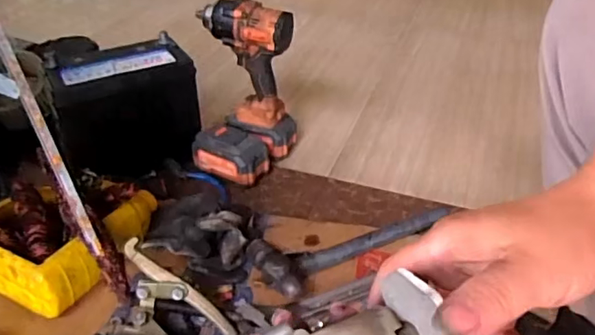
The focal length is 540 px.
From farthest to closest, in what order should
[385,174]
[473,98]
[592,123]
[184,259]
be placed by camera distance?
[473,98], [385,174], [184,259], [592,123]

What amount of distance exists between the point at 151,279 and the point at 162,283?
0.085ft

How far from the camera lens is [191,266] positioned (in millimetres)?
795

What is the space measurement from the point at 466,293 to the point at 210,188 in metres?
0.77

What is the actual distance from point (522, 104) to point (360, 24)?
0.57 metres

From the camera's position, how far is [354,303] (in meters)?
0.74

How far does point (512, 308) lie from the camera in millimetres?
232

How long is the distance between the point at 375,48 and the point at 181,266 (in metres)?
0.90

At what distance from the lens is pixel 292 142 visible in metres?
1.05

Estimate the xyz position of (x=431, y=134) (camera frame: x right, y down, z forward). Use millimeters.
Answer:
(279, -68, 1123)

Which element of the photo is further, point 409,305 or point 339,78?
point 339,78

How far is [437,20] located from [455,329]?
1.61 metres

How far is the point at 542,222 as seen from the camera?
9.94 inches

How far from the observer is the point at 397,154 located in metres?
1.06

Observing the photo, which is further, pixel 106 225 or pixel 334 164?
pixel 334 164

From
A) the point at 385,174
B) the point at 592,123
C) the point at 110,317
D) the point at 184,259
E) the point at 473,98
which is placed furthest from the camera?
the point at 473,98

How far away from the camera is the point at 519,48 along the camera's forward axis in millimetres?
1487

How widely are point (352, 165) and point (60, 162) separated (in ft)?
1.77

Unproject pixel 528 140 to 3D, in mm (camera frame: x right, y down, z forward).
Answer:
(480, -56, 1123)

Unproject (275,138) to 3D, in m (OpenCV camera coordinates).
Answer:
(-0.041, -0.055, 1.015)

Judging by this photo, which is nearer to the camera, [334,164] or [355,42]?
[334,164]

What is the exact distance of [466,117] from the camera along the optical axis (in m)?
1.19

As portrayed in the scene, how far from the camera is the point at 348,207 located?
92.1 cm
